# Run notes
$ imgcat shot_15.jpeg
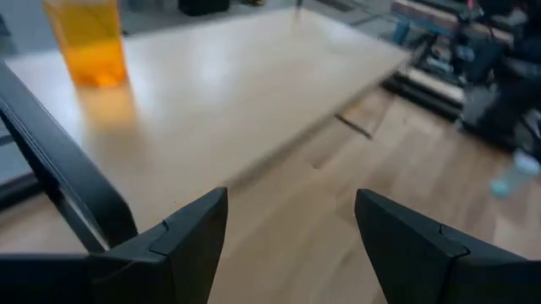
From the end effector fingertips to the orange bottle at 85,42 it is 7.2 inches.
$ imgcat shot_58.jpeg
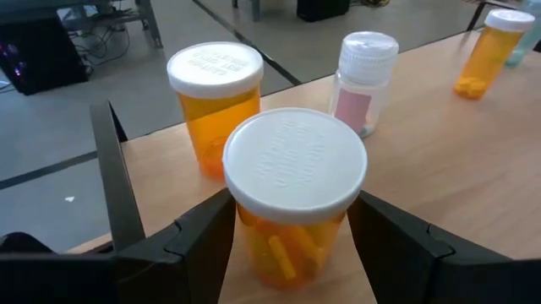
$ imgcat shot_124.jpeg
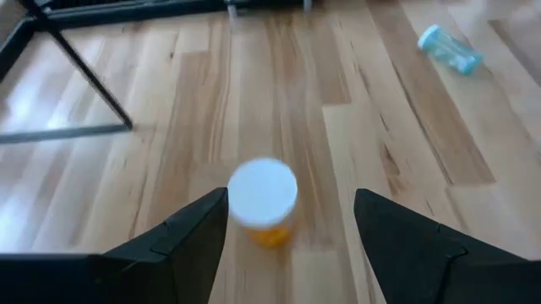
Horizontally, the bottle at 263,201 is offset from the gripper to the left.
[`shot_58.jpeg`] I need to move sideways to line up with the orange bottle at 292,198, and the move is 0.2 inches left.
